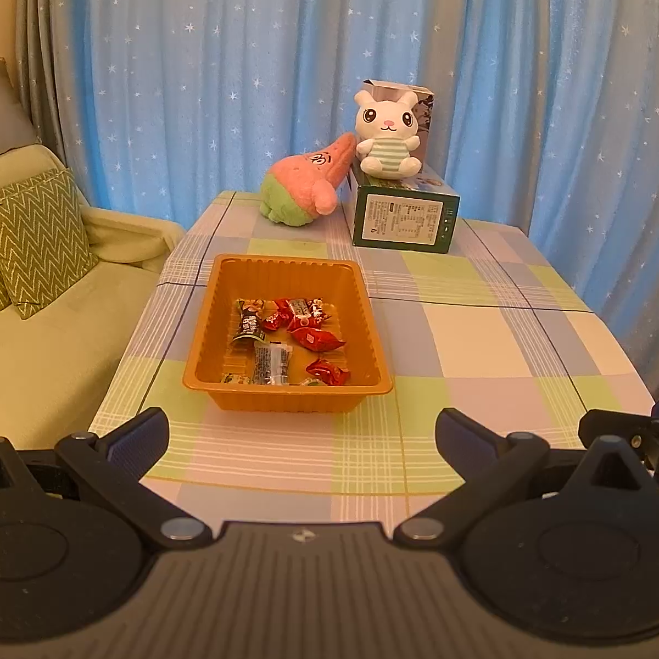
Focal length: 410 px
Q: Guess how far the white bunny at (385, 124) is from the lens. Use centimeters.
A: About 71.3 centimetres
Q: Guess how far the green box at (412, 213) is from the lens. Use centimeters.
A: About 76.4 centimetres
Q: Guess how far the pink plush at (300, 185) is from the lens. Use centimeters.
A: About 80.0 centimetres
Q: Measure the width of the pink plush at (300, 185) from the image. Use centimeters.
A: About 20.6 centimetres
